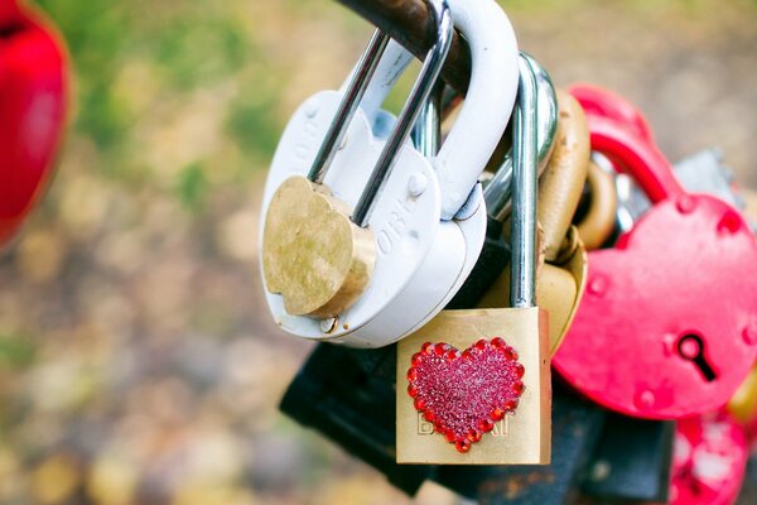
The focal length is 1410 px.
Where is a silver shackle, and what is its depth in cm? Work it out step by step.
Position in the image: (543, 136)
Edge pixels: (495, 220), (550, 77)
Apparent size = √((550 − 495)² + (220 − 77)²) = 153 px
Actual size ≈ 4.2 cm
Distance = focal length × actual size ÷ apparent size = 1410 × 4.2 ÷ 153 = 38.7 cm
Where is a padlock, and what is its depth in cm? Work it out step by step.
Position in the image: (483, 351)
Edge pixels: (457, 461), (533, 71)
Apparent size = √((533 − 457)² + (461 − 71)²) = 397 px
Actual size ≈ 10.2 cm
Distance = focal length × actual size ÷ apparent size = 1410 × 10.2 ÷ 397 = 36.2 cm
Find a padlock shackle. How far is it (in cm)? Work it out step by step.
Position in the image: (525, 192)
Edge pixels: (522, 306), (525, 58)
Apparent size = √((525 − 522)² + (306 − 58)²) = 248 px
Actual size ≈ 6.5 cm
Distance = focal length × actual size ÷ apparent size = 1410 × 6.5 ÷ 248 = 37.0 cm
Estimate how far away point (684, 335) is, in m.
0.41
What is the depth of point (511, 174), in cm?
37.8
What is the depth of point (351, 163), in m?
0.38
